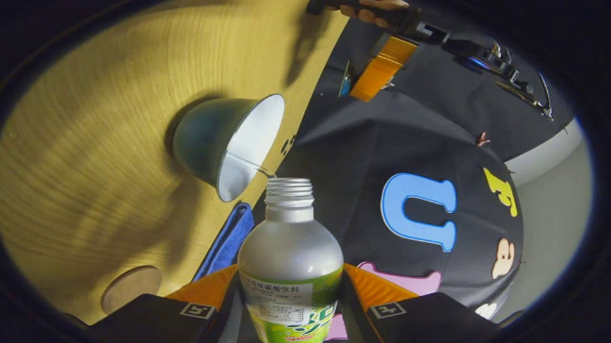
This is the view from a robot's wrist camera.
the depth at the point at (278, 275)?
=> 85mm
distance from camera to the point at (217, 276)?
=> 101mm
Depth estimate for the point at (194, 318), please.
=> 52mm
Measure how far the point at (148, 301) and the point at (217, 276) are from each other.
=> 54mm
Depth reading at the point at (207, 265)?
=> 250mm
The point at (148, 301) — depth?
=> 52mm
